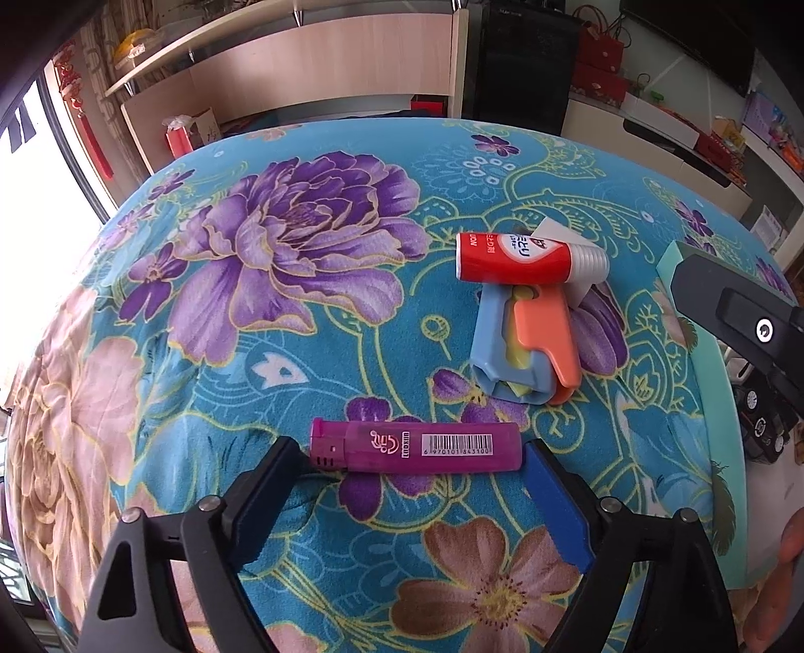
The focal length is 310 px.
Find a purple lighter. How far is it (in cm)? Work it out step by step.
Position in the image: (381, 447)
Opposite edges: (415, 473), (417, 422)
Size in pixels = √((417 - 415)² + (473 - 422)²) = 51 px
Real size ≈ 1.9 cm
Distance from the camera = focal length · real size / size in pixels = 310 · 1.9 / 51 = 11.5 cm
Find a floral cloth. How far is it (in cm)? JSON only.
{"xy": [275, 284], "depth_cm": 16.0}
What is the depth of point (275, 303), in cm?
15.4
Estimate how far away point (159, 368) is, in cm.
13.3
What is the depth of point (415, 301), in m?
0.152
